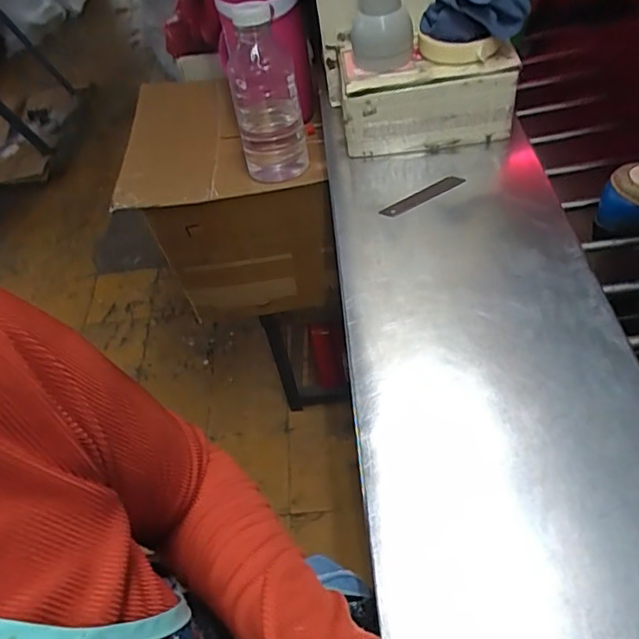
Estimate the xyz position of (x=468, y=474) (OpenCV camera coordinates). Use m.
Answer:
(0.112, 0.117, 0.416)

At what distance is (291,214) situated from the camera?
838 mm

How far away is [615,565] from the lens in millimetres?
366

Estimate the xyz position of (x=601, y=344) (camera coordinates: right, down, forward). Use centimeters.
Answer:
(23.8, 2.2, 46.7)

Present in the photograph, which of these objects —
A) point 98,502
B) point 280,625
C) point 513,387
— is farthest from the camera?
point 513,387

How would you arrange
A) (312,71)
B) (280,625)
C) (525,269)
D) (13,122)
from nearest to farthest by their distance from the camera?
(280,625) < (525,269) < (312,71) < (13,122)

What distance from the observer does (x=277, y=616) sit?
0.27 meters

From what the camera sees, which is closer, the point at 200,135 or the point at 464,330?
the point at 464,330

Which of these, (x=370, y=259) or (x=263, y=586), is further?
(x=370, y=259)

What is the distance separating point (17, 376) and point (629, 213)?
0.60 m

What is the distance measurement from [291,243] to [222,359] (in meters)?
0.72

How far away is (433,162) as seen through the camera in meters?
0.68

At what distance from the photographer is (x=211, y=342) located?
157.5 centimetres

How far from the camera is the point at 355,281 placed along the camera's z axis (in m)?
0.55

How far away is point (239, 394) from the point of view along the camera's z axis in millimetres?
1446

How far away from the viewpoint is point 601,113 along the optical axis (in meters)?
0.75

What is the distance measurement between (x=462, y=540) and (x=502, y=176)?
44.4cm

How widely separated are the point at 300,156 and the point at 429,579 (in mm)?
608

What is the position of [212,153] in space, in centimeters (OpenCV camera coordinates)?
(-16.3, -25.4, 83.6)

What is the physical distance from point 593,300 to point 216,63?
0.80 meters

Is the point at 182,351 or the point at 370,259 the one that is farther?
the point at 182,351

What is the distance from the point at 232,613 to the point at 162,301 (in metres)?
1.50

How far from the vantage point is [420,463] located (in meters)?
0.43
